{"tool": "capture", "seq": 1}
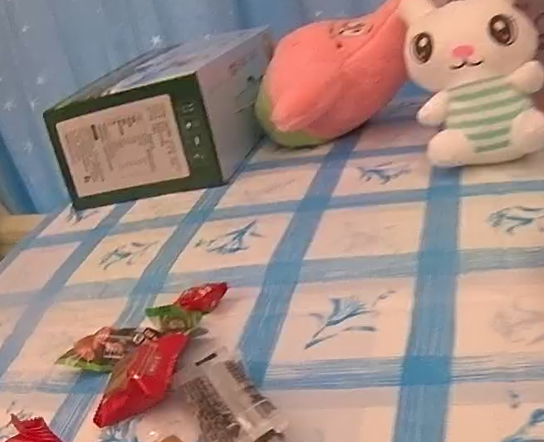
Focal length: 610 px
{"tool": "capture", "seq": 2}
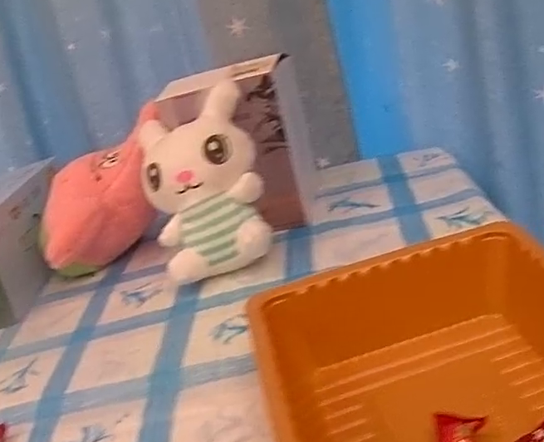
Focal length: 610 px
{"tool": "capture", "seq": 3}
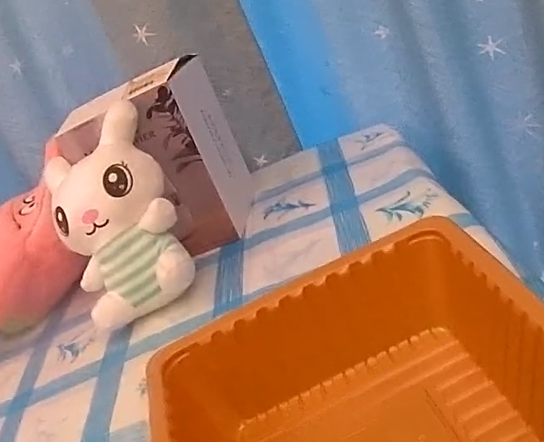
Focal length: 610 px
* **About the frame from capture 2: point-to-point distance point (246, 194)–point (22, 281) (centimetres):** 31.6
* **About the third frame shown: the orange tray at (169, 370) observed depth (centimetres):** 38.2
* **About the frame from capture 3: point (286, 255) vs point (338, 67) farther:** point (338, 67)
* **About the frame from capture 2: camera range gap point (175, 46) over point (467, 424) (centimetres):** 60.3
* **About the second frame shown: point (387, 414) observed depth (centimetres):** 39.6
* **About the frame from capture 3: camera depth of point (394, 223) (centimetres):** 53.7
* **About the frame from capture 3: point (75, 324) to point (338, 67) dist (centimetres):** 44.4
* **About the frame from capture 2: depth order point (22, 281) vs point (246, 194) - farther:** point (22, 281)
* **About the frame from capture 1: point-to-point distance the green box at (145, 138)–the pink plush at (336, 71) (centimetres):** 21.2
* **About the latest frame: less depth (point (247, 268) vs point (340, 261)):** point (340, 261)
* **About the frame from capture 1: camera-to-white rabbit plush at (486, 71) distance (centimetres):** 52.1
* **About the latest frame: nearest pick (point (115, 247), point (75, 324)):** point (115, 247)
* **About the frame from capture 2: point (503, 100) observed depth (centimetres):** 79.2
